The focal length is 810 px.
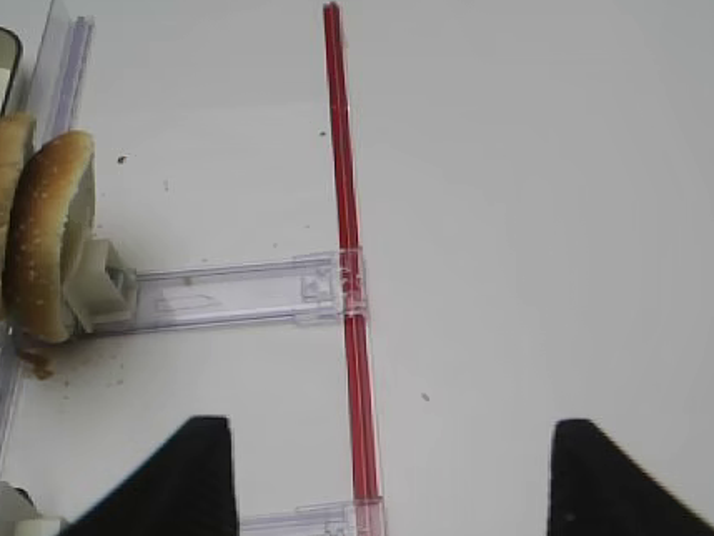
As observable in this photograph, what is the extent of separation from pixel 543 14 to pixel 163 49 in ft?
0.793

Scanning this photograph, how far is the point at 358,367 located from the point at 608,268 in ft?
0.442

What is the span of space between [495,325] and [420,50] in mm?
202

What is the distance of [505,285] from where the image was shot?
1.313 ft

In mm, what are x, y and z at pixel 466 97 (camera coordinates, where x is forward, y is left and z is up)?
(477, -65, 101)

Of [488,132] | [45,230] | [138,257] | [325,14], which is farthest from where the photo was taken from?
[325,14]

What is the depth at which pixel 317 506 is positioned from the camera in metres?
0.343

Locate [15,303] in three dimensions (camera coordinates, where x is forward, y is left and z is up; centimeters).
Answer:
(34.2, 13.9, -1.5)

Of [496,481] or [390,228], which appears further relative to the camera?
[390,228]

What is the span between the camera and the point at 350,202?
437 mm

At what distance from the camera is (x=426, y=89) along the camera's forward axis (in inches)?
19.01

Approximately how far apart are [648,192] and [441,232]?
0.371 ft

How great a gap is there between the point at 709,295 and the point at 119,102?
1.140ft

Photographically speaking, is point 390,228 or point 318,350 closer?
point 318,350

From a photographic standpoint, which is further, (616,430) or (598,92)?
(598,92)

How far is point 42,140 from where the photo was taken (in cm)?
47.4

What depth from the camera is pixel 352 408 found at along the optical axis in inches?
14.48

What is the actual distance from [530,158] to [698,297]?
11.7cm

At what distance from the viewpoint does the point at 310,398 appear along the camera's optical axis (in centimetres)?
37.2

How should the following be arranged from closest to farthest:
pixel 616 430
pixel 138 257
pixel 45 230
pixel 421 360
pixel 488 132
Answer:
pixel 45 230, pixel 616 430, pixel 421 360, pixel 138 257, pixel 488 132

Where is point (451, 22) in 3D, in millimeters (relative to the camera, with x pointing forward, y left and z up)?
(516, -61, 157)

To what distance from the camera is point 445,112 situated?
1.545 ft

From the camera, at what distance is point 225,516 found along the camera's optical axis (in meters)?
0.114
